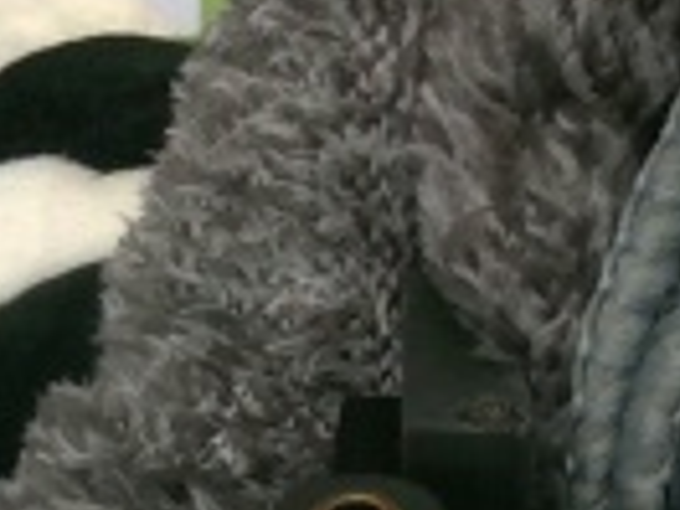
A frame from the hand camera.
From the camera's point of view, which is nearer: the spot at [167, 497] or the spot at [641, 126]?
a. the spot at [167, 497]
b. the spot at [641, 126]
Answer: b.
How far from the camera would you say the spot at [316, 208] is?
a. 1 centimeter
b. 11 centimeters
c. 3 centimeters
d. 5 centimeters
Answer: b.
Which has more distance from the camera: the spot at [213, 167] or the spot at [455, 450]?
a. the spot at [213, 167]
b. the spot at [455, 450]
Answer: a.
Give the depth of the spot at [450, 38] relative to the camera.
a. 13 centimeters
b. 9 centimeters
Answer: b.
